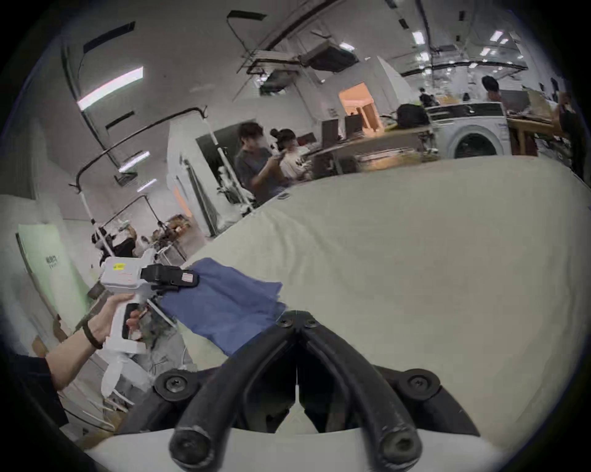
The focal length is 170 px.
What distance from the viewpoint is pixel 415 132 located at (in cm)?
74.9

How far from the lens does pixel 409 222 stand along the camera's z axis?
338mm

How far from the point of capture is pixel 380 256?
11.72 inches

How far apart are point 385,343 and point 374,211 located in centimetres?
35.1

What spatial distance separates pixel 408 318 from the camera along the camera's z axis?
0.181m

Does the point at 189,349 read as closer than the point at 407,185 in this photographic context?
Yes

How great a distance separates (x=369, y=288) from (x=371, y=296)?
0.050 ft

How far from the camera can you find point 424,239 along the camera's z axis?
276 millimetres

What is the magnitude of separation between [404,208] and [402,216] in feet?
0.138

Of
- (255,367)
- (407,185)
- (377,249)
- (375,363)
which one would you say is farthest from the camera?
(407,185)

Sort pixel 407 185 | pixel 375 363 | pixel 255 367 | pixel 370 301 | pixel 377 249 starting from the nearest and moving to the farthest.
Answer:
pixel 255 367 → pixel 375 363 → pixel 370 301 → pixel 377 249 → pixel 407 185

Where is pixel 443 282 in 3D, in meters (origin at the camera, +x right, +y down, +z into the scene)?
(0.216, 0.068, 0.190)

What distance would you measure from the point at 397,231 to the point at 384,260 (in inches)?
3.68

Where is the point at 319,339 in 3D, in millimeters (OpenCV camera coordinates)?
(11, 47, 71)

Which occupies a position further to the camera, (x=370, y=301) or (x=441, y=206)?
(x=441, y=206)

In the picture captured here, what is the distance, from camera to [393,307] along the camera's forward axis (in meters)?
0.205

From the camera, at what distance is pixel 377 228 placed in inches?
14.70

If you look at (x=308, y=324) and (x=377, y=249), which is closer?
(x=308, y=324)

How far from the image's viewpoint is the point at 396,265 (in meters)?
0.265

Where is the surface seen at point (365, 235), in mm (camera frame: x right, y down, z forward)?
(155, -1, 370)

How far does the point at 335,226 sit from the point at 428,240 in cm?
24.2

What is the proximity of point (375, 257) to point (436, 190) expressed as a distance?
1.076 feet

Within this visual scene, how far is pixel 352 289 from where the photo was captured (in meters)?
0.265
